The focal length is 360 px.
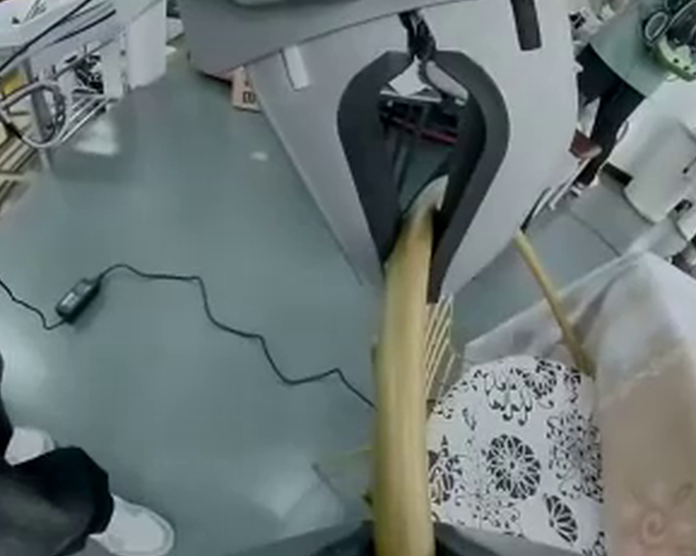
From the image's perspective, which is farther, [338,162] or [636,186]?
[636,186]

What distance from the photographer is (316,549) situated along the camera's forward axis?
2.99 inches

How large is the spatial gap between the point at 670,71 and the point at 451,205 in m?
2.109

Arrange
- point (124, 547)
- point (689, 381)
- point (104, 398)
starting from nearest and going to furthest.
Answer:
point (689, 381), point (124, 547), point (104, 398)

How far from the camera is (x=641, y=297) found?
349mm

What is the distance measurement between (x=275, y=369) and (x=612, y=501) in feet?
2.456

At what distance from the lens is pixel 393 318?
115mm

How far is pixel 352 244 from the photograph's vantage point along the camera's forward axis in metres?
0.138

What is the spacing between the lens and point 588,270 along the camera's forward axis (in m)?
1.613

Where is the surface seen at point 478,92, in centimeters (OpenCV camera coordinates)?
(3.5, -5.4, 9.6)

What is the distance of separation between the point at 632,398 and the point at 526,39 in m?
0.410

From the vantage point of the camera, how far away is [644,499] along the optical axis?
0.252 metres

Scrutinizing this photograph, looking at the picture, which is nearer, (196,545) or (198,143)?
(196,545)

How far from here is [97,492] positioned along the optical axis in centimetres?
51.5

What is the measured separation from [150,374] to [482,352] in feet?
2.439

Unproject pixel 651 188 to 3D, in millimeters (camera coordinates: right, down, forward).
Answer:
(2296, -795, 2257)

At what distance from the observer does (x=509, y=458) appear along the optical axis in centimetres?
34.1

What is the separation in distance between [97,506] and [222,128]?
1.384 m

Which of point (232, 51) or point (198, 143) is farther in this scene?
point (198, 143)

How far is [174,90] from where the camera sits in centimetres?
163.4

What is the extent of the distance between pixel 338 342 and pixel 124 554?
0.686 meters

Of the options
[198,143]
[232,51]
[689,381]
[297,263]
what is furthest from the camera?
[198,143]

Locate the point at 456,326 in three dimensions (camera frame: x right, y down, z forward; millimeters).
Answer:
(353, 153, 1142)
